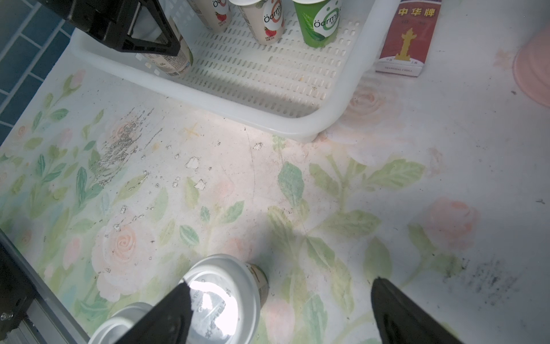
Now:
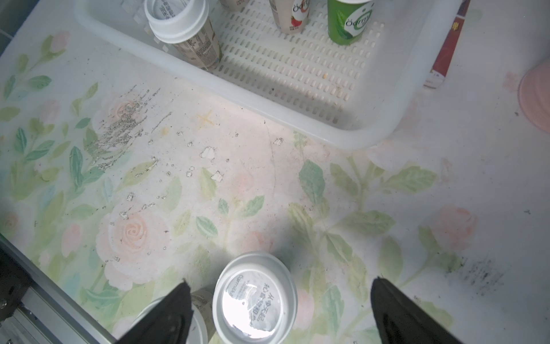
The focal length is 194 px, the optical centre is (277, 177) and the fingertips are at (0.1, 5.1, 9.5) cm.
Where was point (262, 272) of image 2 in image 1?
[221, 275]
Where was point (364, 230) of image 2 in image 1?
[347, 231]
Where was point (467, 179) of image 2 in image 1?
[461, 169]
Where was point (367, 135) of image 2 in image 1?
[321, 117]
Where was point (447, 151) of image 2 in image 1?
[435, 140]
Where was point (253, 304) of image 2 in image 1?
[213, 310]
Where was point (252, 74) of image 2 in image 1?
[233, 85]
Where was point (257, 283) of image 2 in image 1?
[217, 288]
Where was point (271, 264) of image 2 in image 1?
[231, 267]
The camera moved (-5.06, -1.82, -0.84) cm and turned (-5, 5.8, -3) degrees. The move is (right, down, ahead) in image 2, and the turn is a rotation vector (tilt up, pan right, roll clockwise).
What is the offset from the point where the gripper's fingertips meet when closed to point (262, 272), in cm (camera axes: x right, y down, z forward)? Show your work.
In image 1: (221, 275)
Lens distortion: small
Without the rotation = (221, 275) rotated by (5, -5.8, 3) degrees = (197, 254)
Parallax in x = 197 - 262 = -65 px
Pixels from centre = 197 - 277 = -80 px
Depth = (focal length · move right - pixels from centre · move ahead) / parallax = (194 · (-5.06) - (-80) · (-0.84)) / (-65) = (-981.64 - 67.2) / (-65) = -1048.84 / (-65) = 16.1 cm
Right of the camera ≈ -1.3 cm
Down from the camera ≈ 7.4 cm
Offset = (right, down, depth) - fingertips = (-1.3, 7.4, 16.1) - (0.1, 5.1, 9.5) = (-1.4, 2.3, 6.6) cm
Is that point where the fingertips would close? no
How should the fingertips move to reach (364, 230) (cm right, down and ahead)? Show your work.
In image 1: (347, 231)
Lens distortion: small
Without the rotation = (347, 231) rotated by (5, -5.8, 3) degrees = (322, 215)
Parallax in x = 322 - 364 = -42 px
Pixels from centre = 322 - 277 = 45 px
Depth = (focal length · move right - pixels from centre · move ahead) / parallax = (194 · (-5.06) - 45 · (-0.84)) / (-42) = (-981.64 - (-37.8)) / (-42) = -943.84 / (-42) = 22.5 cm
Right of the camera ≈ 10.2 cm
Down from the camera ≈ 5.7 cm
Offset = (right, down, depth) - fingertips = (10.2, 5.7, 22.5) - (0.1, 5.1, 9.5) = (10.1, 0.6, 13.0) cm
Is that point where the fingertips would close? no
